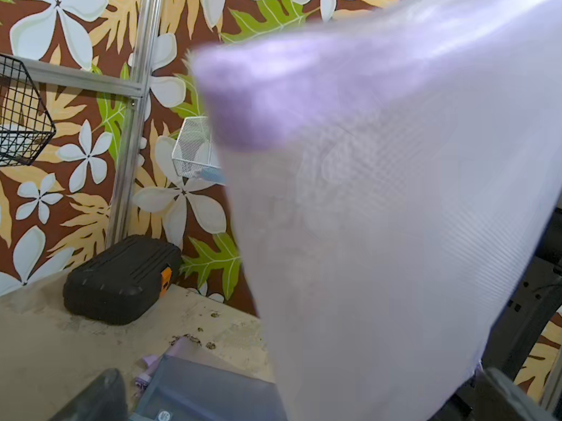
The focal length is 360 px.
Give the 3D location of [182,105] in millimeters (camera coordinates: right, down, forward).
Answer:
(-231, -236, 859)

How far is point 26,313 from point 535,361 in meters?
0.96

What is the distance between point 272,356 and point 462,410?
0.48 metres

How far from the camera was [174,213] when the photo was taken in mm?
918

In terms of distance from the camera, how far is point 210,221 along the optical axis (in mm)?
890

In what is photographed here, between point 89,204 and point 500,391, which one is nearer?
point 500,391

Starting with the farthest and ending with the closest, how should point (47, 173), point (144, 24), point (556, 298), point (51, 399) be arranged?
point (144, 24)
point (47, 173)
point (51, 399)
point (556, 298)

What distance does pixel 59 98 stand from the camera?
2.282 feet

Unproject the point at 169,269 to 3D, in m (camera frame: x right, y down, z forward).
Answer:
(-0.237, 0.117, 0.804)

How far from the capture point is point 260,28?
767mm

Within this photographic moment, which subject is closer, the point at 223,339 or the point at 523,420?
the point at 523,420

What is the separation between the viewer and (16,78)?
0.59 meters

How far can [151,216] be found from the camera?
940 mm

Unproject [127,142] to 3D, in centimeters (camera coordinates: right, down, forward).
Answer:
(-37.0, -15.7, 89.5)

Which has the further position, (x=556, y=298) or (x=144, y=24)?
(x=144, y=24)

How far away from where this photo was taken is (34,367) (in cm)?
56.3

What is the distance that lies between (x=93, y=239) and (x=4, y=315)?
272 mm

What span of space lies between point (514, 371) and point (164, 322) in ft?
1.91

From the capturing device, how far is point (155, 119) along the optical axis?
88.8cm

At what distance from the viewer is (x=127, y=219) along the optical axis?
3.155ft

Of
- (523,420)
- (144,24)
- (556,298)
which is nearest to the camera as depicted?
(523,420)

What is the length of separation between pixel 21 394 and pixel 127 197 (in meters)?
0.50

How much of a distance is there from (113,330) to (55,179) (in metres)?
0.31
